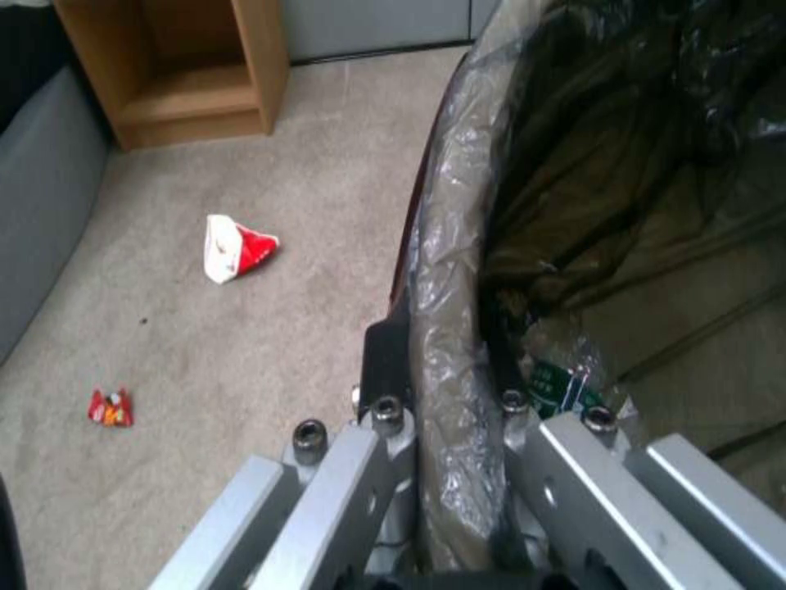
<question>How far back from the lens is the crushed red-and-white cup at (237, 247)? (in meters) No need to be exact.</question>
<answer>Close to 0.80 m.</answer>
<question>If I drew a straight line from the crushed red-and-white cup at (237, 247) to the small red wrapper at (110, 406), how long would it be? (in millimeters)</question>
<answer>They're about 301 mm apart.</answer>
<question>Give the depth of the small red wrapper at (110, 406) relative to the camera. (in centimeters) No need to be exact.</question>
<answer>Somewhere near 66 cm.</answer>
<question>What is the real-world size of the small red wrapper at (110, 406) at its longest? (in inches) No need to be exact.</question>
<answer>3 in.</answer>
